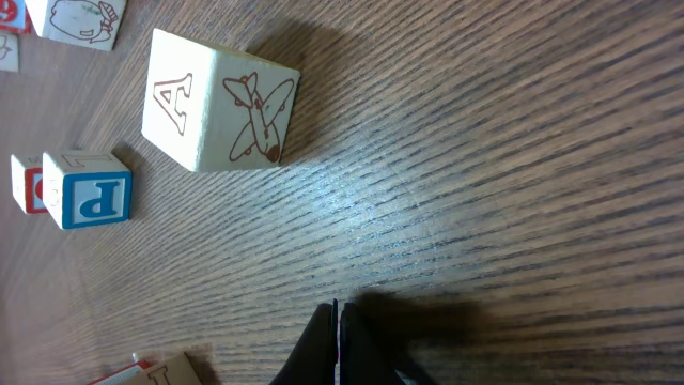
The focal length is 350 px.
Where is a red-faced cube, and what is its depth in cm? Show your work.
Location: (27, 165)
Endpoints: (25, 156), (30, 212)
Size in pixels = √((30 - 25)² + (212 - 156)²) = 56 px
Actual size ≈ 3.4 cm
Depth = focal length · actual size / size in pixels = 350 · 3.4 / 56 = 21.2 cm
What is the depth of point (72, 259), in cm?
25.3
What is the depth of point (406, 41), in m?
0.080
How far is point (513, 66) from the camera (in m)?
0.067
